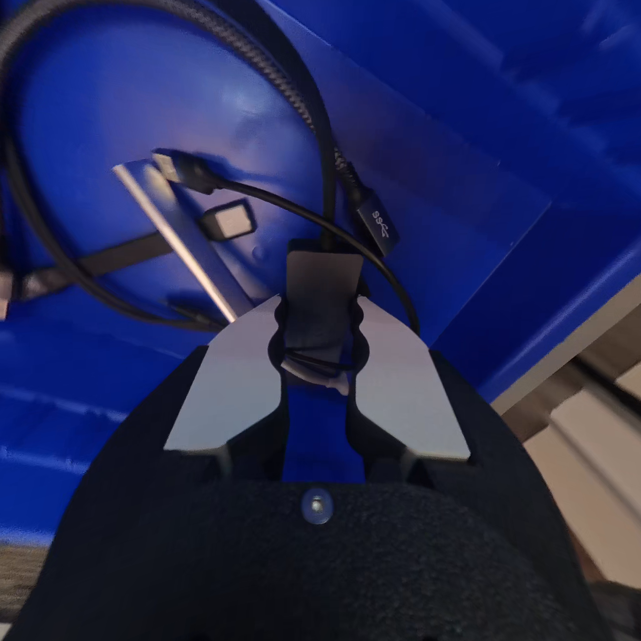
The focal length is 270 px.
What's the depth of point column 434, row 365 in this frame?
8.7 cm
What depth does the camera see point column 324, row 466 at?
17.2 cm
At what distance from the camera does point column 240, row 437 appear?
6.4 cm
What's the straight distance from point column 240, row 437 over to point column 500, row 88?
12.8 cm
Which one is more in the foreground, point column 293, row 248 or point column 484, row 547?
point column 484, row 547
Let me know the depth of point column 500, row 88.
8.5 cm
distance from camera to point column 202, row 598?
3.9 cm
What distance separates point column 484, row 547 from point column 293, row 248?
10.5 cm
